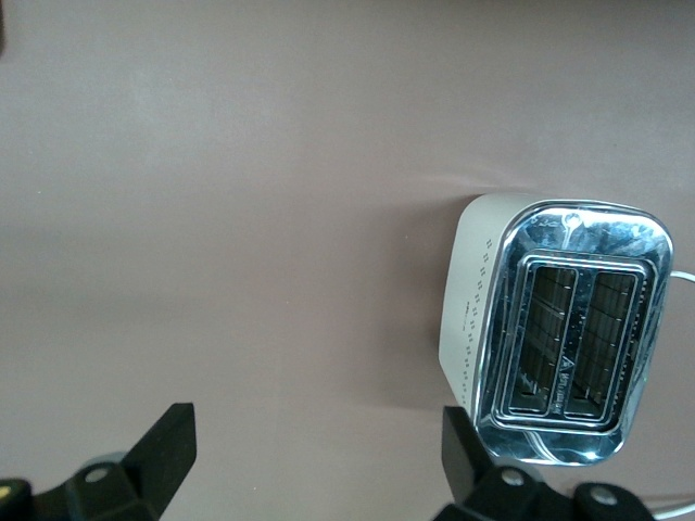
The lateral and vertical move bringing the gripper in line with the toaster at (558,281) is 196 millimeters to the right and 19 millimeters up.
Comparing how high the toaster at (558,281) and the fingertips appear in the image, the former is higher.
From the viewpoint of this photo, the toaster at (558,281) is 367 millimeters away.
